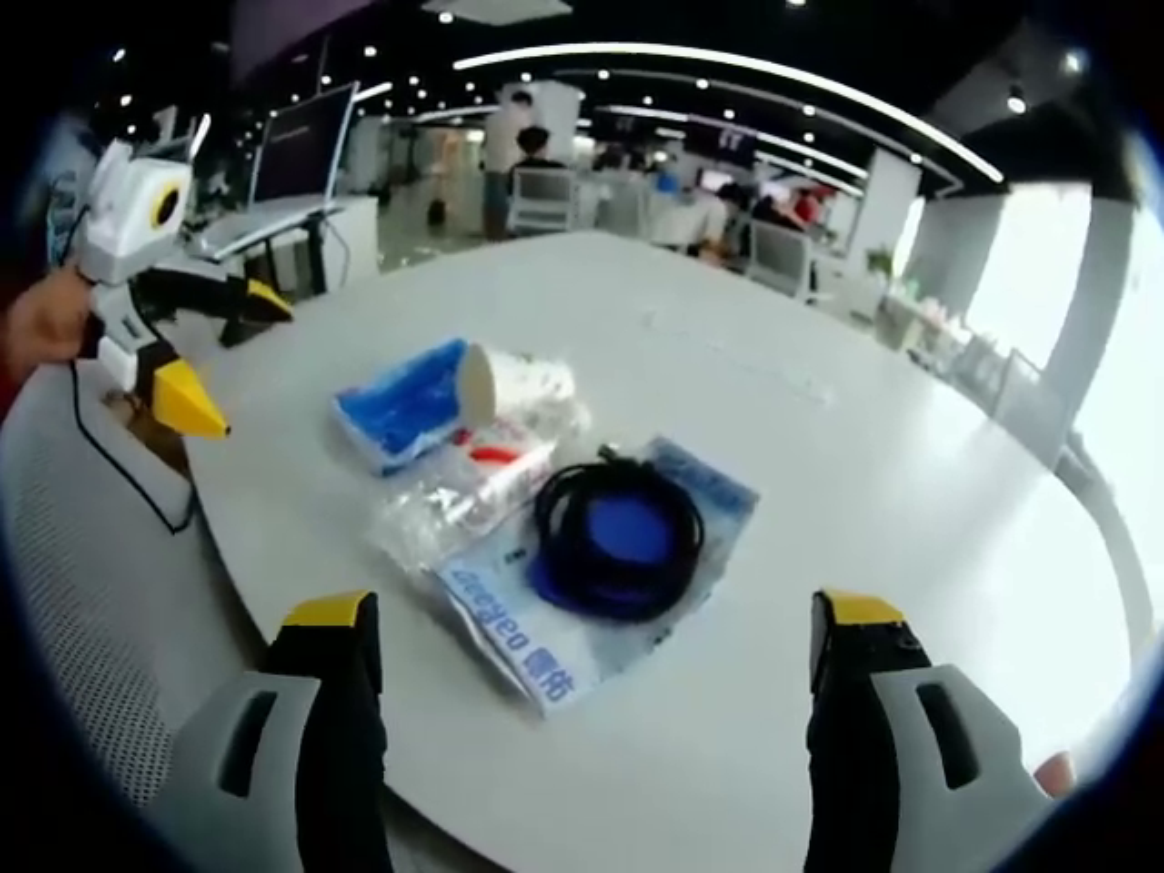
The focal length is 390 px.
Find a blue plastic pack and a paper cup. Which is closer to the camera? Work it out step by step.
Blue plastic pack: pixel (402, 413), depth ≈ 30.3 cm
Paper cup: pixel (499, 382), depth ≈ 26.9 cm
Compare the depths: 26.9 < 30.3
Answer: paper cup
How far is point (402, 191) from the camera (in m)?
3.732
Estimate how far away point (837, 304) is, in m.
2.331
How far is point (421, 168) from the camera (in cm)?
362.4
